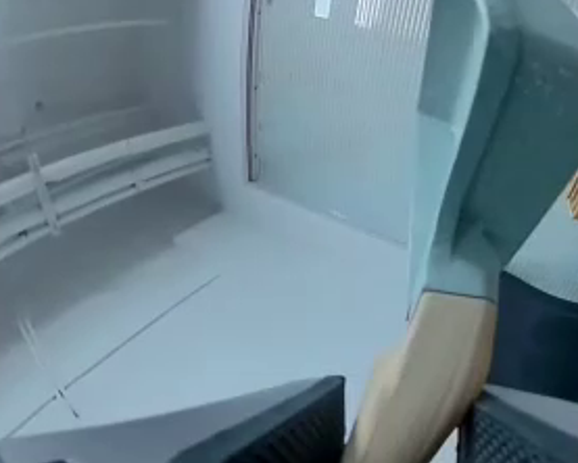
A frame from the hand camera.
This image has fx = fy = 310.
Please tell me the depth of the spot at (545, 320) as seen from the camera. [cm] 88 cm.
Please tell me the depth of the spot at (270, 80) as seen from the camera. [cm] 149 cm.
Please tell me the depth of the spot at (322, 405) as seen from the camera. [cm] 9 cm.
